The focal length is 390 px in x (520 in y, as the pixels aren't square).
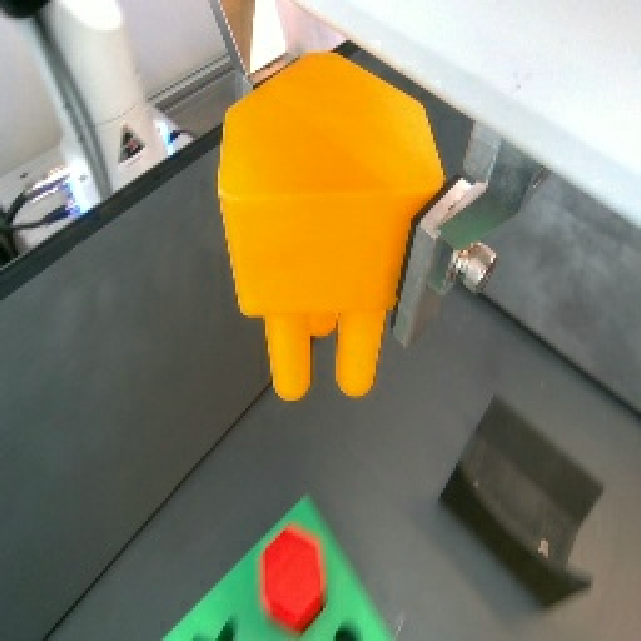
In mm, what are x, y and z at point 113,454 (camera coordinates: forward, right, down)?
(382, -195, 96)

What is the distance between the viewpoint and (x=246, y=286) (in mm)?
133

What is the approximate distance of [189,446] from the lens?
42.2 cm

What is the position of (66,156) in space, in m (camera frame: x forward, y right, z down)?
(0.534, -0.339, -0.173)

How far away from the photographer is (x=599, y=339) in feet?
1.552

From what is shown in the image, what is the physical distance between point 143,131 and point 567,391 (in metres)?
0.605

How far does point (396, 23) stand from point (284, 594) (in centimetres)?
28.5

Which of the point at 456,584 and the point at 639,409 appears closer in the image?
the point at 456,584

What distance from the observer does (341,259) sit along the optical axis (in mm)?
127

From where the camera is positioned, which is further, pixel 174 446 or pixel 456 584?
pixel 174 446

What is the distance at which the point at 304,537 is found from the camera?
0.302 metres

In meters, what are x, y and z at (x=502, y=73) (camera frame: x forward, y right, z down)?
(0.065, 0.032, -0.032)

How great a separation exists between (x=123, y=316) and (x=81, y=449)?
0.331ft

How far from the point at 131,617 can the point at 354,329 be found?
0.346 m

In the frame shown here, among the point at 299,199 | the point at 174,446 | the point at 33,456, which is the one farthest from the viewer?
the point at 174,446

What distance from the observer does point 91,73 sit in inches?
18.05

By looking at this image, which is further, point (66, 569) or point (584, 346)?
point (584, 346)

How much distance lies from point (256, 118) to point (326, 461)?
349mm

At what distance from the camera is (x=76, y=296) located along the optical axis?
0.363 m

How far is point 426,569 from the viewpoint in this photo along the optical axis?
0.384 meters

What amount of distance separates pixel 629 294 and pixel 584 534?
8.69 inches

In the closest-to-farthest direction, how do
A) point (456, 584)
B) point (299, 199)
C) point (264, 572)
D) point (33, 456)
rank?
point (299, 199) → point (264, 572) → point (33, 456) → point (456, 584)

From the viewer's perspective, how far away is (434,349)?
1.664ft
